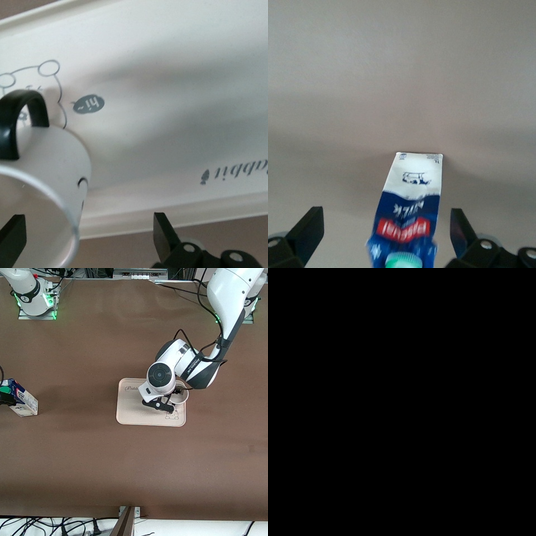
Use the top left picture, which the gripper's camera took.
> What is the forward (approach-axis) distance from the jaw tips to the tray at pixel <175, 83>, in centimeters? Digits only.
2
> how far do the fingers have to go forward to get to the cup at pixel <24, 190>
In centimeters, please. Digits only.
5
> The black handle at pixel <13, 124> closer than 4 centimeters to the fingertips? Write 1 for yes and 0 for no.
0
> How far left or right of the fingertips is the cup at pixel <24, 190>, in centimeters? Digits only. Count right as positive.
-7
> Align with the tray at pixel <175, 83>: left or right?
right
